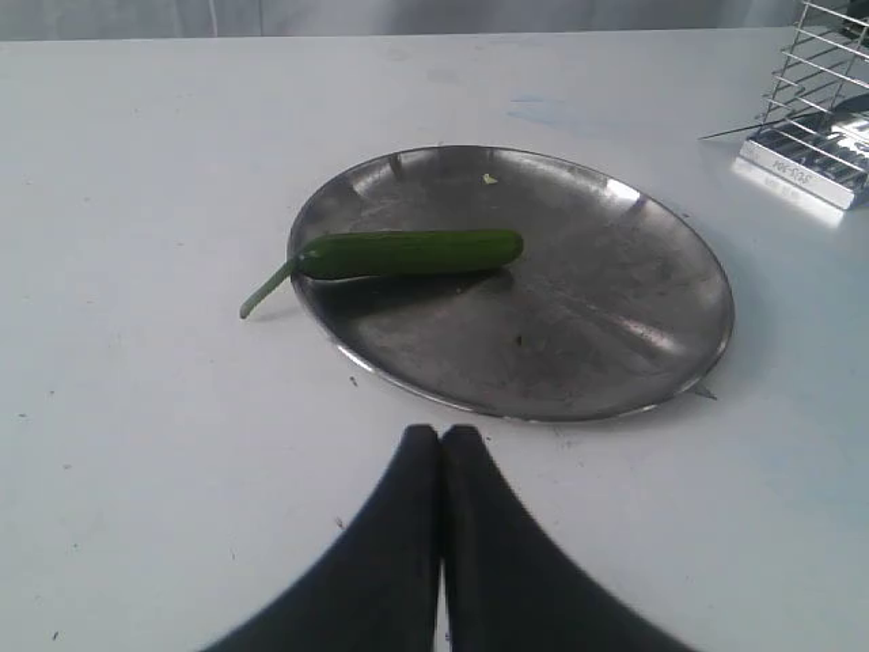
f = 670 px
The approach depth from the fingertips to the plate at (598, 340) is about 0.211 m.
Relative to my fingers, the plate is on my right.
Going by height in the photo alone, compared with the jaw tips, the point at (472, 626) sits lower.
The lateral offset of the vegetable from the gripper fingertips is 0.014 m to the left.
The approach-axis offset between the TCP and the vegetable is 0.233 m.
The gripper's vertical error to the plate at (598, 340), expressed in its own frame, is 0.069 m down.
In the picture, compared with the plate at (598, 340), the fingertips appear lower.
